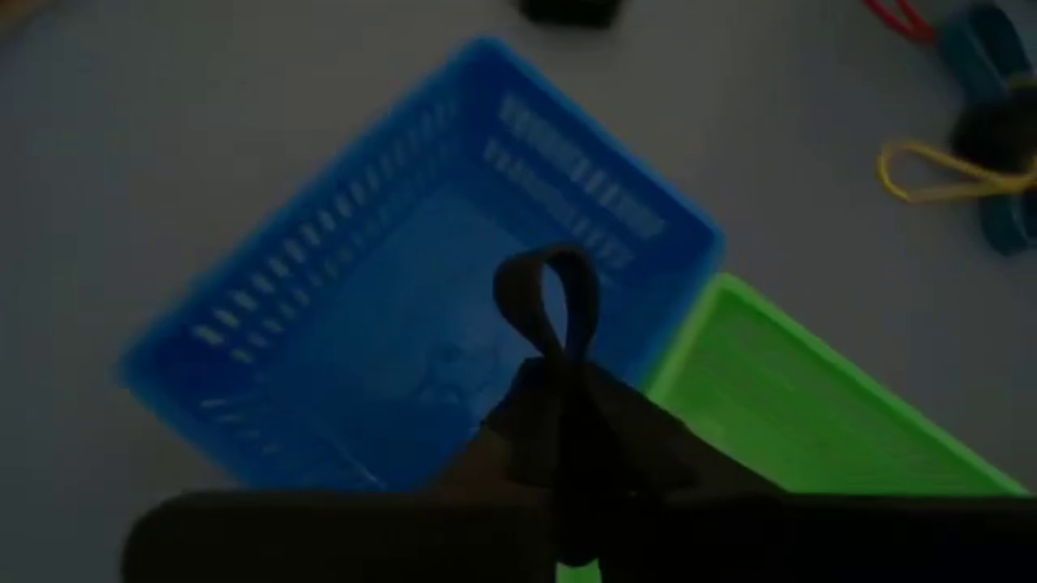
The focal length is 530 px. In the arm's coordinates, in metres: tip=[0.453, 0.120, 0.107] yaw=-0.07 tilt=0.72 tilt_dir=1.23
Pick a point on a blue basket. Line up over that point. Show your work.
Blue basket: at (326, 366)
Where the gripper would land: (490, 430)
Gap right in the image ≈ -0.064 m
Gap up in the image ≈ 0.022 m
Image right, in the arm's axes = (cos(yaw), sin(yaw)) = (cos(-0.07), sin(-0.07)) = (0.998, -0.070)
Image up, in the arm's axes = (-sin(yaw), cos(yaw)) = (0.070, 0.998)
Move = gap right * image right + gap up * image up = -0.064 * (0.998, -0.070) + 0.022 * (0.070, 0.998) = (-0.062, 0.026) m
Goal = tip + move = (0.453, 0.120) + (-0.062, 0.026) = (0.391, 0.146) m
Length of the move = sqrt((-0.062)^2 + 0.026^2) = 0.067 m
Lined up before moving (within 0.02 m)? 0.067 >= 0.02, so no
